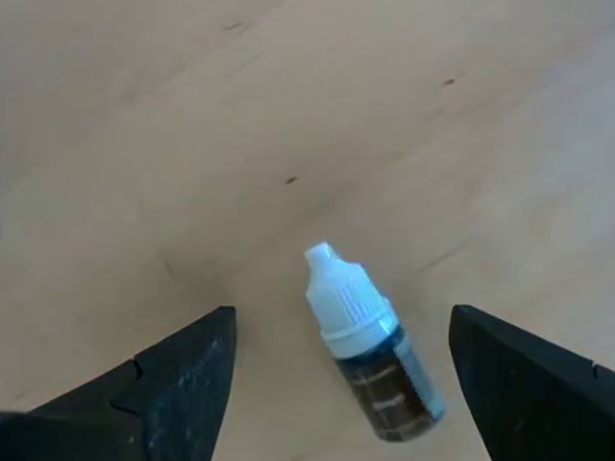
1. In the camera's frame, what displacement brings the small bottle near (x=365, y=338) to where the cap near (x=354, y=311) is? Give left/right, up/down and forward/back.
Left: 0.3 cm / up: 0.7 cm / forward: 0.1 cm.
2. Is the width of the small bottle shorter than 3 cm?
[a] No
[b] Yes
[b] Yes
